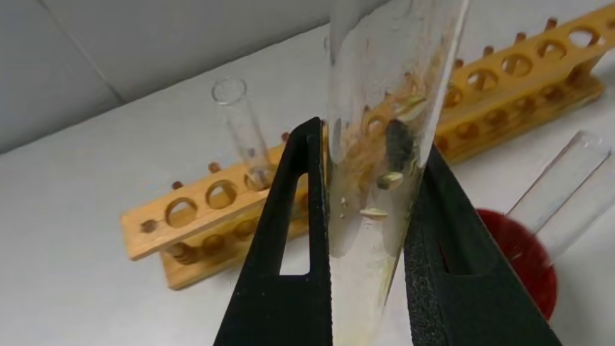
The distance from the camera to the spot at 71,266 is 411 mm.
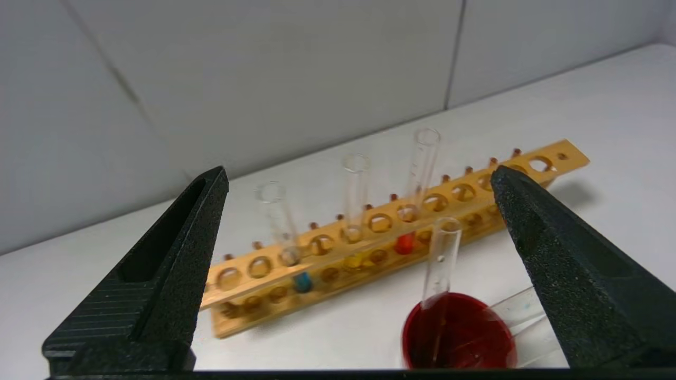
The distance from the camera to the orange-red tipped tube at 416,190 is 284 mm.
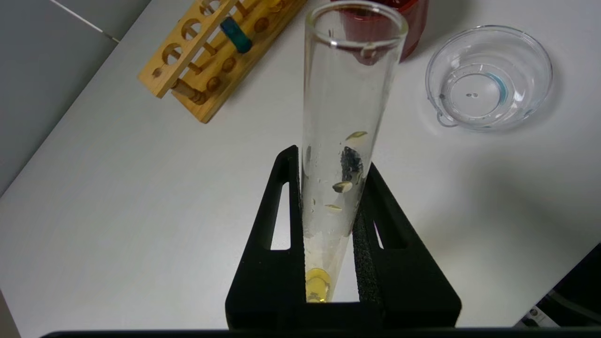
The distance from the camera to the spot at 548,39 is 264 mm.
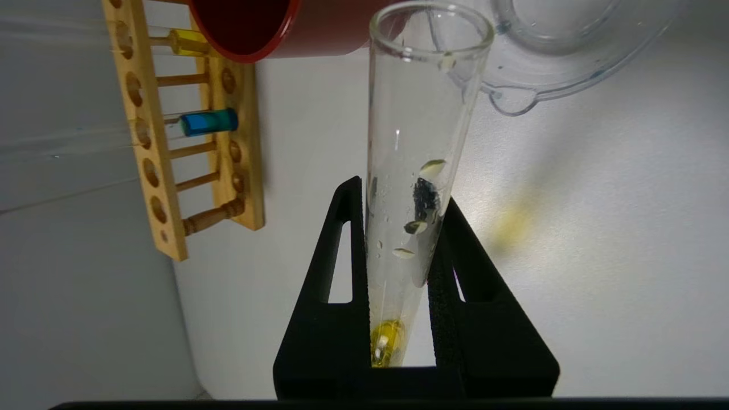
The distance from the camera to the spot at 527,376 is 65 mm.
